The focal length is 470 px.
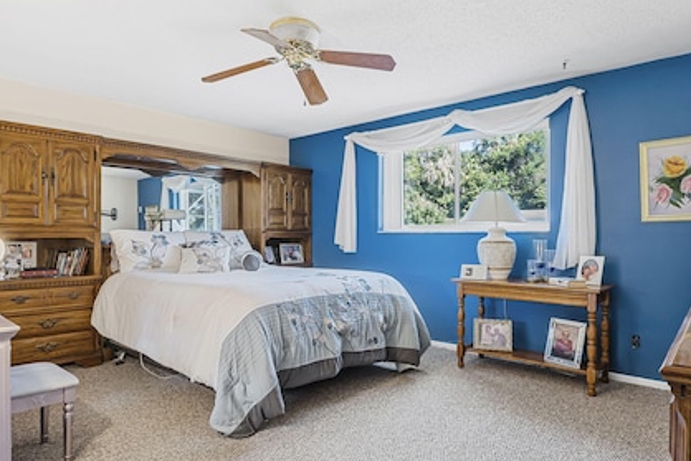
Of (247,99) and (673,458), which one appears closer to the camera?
(673,458)

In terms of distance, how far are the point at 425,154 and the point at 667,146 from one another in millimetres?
2037

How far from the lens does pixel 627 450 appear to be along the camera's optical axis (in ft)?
7.21

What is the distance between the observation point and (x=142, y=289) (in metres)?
3.53

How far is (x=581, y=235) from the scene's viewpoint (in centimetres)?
341

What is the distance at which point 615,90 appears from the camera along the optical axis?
11.0 feet

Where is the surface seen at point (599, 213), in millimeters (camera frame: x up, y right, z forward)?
(122, 1899, 3435)

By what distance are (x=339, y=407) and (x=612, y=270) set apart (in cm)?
222

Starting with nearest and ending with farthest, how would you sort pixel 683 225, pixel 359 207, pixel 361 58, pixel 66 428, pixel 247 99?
pixel 66 428, pixel 361 58, pixel 683 225, pixel 247 99, pixel 359 207

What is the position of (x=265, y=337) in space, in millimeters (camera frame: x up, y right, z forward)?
(-595, -438, 2590)

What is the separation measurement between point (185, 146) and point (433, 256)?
2709 millimetres

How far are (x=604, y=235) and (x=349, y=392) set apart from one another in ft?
7.16

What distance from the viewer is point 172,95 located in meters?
4.10

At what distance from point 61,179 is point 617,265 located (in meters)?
4.27

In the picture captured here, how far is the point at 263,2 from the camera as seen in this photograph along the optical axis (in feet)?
8.06

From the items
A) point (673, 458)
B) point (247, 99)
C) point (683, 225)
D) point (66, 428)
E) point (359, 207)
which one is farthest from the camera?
point (359, 207)

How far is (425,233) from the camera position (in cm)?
449

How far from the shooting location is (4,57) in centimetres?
329

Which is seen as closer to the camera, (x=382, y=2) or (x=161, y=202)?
(x=382, y=2)

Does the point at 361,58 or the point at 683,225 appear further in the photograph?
the point at 683,225

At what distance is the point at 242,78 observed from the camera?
3611mm

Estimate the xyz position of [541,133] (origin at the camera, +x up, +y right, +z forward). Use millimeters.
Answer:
(800, 1618, 3823)

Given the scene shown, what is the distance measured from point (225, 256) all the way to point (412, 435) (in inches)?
94.3
